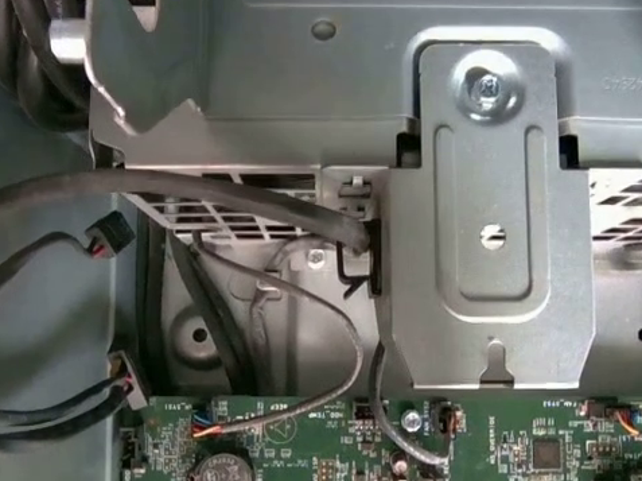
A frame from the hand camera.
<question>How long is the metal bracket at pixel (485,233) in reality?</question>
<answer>Maybe 82 millimeters.</answer>
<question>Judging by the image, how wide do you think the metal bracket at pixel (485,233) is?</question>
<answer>49 millimeters, roughly.</answer>
